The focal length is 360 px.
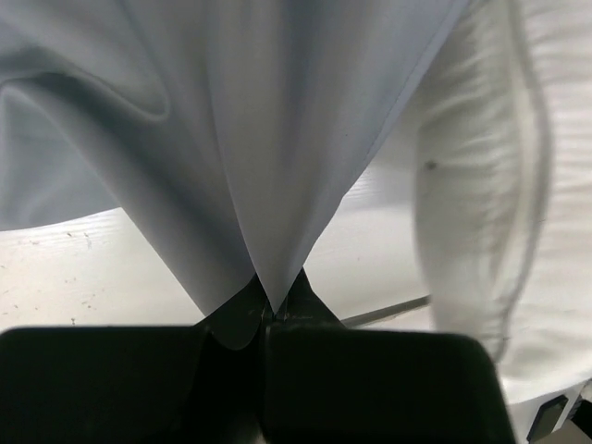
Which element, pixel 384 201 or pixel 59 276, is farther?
pixel 384 201

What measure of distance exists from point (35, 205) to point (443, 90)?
0.900 ft

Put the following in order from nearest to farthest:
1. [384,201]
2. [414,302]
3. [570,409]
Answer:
[384,201] → [414,302] → [570,409]

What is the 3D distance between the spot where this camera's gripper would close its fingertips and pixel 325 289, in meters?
0.259

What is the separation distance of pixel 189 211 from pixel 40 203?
102mm

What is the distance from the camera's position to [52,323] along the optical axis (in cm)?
31.0

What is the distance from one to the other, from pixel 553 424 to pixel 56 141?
3.796ft

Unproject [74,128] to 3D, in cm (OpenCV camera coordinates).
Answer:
(-14.4, -6.3, 23.5)

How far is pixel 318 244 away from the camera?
14.52 inches

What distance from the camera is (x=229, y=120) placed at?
0.251 m

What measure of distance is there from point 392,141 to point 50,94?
269mm

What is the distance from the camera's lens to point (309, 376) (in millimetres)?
31

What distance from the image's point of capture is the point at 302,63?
0.776 feet

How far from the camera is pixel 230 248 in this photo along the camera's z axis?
0.966 ft

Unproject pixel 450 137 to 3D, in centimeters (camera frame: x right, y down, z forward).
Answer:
(7.7, -4.4, 18.1)

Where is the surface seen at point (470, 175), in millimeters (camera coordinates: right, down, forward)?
(85, -25, 177)

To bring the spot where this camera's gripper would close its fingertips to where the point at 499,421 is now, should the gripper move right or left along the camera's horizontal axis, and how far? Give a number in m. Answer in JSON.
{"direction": "right", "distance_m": 0.022}

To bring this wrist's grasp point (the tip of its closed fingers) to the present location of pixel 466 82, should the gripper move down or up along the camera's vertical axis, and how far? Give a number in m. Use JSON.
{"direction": "up", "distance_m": 0.086}

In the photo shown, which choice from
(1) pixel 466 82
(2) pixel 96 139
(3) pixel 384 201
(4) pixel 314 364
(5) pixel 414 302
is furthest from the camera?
(5) pixel 414 302

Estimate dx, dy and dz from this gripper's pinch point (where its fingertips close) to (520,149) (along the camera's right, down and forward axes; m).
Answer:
(0.109, -0.052, 0.016)

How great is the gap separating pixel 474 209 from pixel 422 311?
33.2 centimetres

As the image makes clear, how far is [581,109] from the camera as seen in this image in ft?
0.517

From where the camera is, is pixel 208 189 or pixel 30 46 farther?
pixel 208 189

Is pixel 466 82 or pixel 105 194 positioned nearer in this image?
pixel 466 82

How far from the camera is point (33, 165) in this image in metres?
0.238

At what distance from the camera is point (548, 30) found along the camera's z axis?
154 millimetres
